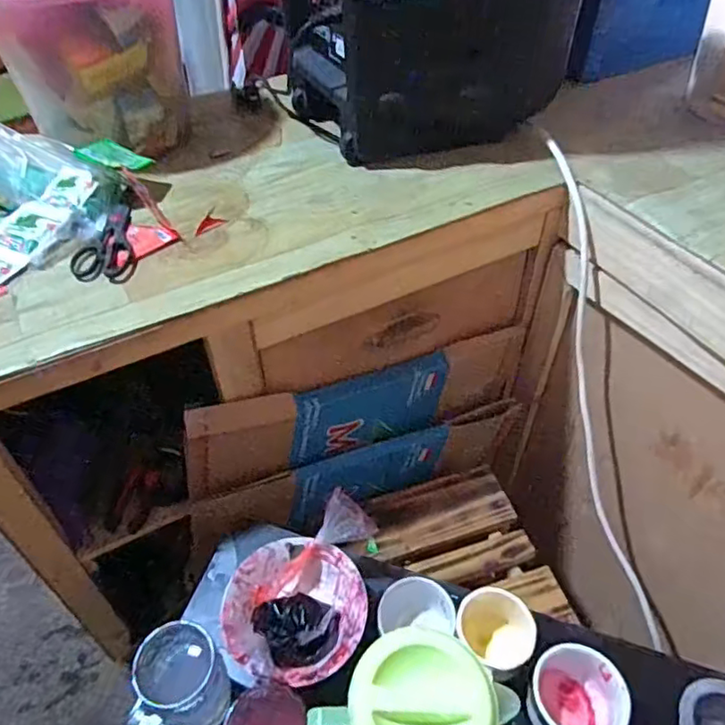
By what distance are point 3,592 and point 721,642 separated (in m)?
1.602

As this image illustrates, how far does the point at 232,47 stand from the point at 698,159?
0.898 meters

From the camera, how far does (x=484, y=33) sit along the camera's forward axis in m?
0.722

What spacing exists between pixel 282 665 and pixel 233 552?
6.61 inches

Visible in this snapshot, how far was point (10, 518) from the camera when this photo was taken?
0.695 meters

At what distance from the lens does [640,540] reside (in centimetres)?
91.7

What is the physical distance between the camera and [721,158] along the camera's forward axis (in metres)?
0.827

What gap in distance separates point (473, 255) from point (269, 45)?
0.724m

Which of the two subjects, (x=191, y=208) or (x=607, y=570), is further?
(x=607, y=570)

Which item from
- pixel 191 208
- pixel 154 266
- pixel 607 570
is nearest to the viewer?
pixel 154 266

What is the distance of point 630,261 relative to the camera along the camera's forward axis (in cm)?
73.7

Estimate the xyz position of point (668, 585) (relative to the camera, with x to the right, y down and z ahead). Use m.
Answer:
(0.440, 0.322, 0.892)

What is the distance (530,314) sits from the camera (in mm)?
919

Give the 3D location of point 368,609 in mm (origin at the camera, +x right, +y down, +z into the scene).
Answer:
(6, 266, 653)

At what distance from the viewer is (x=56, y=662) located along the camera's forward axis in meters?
1.414

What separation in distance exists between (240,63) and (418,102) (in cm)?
62.0

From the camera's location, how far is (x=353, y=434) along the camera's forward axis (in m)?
0.857

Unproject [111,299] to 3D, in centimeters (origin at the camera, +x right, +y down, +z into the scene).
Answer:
(-27.3, -6.8, 63.9)

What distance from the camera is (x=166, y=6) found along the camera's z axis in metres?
0.772

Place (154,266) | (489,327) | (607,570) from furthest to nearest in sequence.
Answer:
1. (607,570)
2. (489,327)
3. (154,266)

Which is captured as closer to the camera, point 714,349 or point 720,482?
point 714,349

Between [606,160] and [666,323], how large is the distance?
0.823 ft

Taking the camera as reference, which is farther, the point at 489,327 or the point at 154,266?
the point at 489,327
